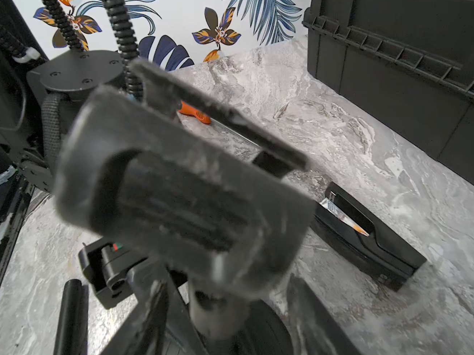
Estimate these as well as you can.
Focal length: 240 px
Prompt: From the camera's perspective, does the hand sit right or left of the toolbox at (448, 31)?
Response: Left.

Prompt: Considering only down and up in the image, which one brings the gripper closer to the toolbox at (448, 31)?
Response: Up.

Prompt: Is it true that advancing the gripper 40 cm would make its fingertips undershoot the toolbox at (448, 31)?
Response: No.

